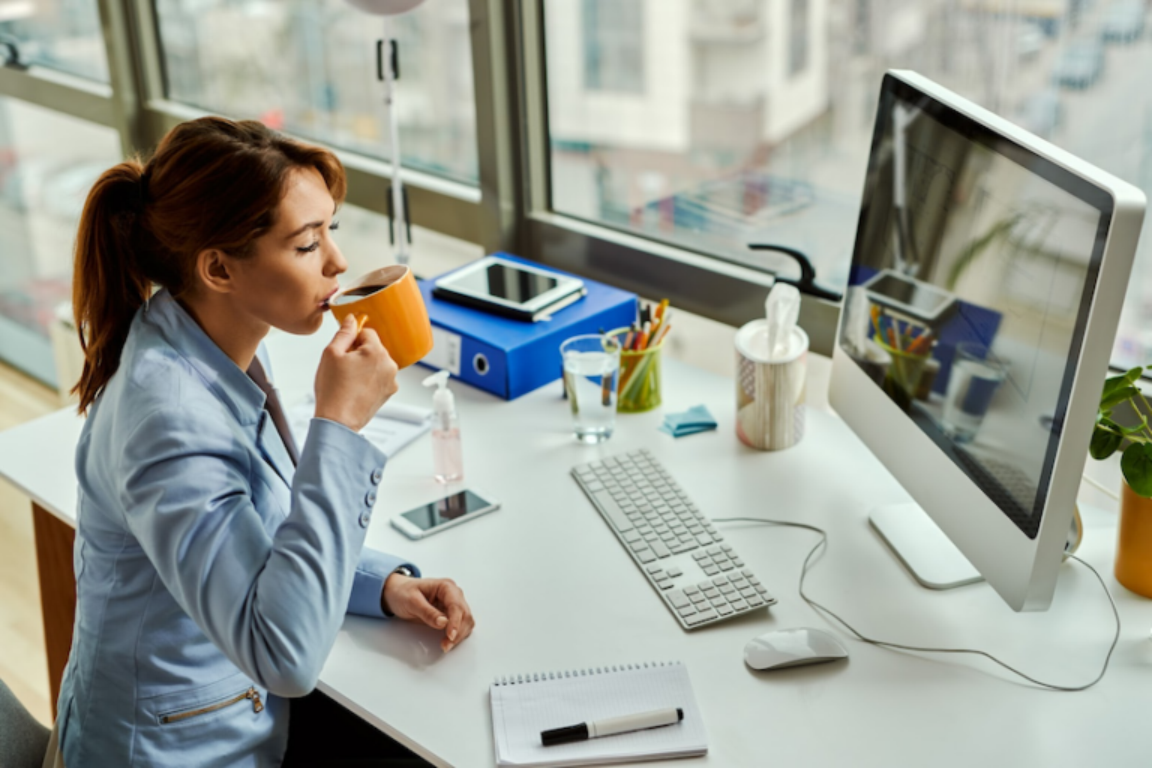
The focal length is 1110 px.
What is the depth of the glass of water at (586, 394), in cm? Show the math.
Edge pixels: (588, 334), (600, 439)
Actual size ≈ 15.7 cm
Apparent size = √((600 − 588)² + (439 − 334)²) = 106 px
Distance from the camera = focal length × actual size / apparent size = 1110 × 15.7 / 106 = 164.4 cm
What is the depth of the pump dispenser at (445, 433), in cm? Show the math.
Edge pixels: (436, 372), (449, 482)
Actual size ≈ 15.4 cm
Apparent size = √((449 − 436)² + (482 − 372)²) = 111 px
Distance from the camera = focal length × actual size / apparent size = 1110 × 15.4 / 111 = 154.0 cm
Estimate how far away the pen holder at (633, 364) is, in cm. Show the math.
Edge pixels: (627, 327), (637, 412)
Actual size ≈ 13.1 cm
Apparent size = √((637 − 627)² + (412 − 327)²) = 86 px
Distance from the camera = focal length × actual size / apparent size = 1110 × 13.1 / 86 = 169.1 cm
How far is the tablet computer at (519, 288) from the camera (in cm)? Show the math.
Edge pixels: (433, 287), (586, 292)
Actual size ≈ 26.2 cm
Apparent size = √((586 − 433)² + (292 − 287)²) = 153 px
Distance from the camera = focal length × actual size / apparent size = 1110 × 26.2 / 153 = 190.1 cm
